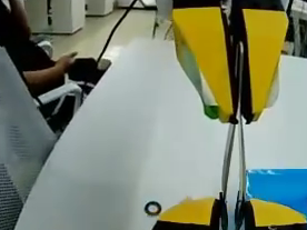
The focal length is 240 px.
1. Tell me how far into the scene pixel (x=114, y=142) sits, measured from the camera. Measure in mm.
347 millimeters
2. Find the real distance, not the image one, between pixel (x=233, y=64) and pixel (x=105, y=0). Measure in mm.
4258 millimeters
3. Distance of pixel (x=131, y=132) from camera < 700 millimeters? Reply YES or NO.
YES
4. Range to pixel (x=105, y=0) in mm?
3757 millimeters
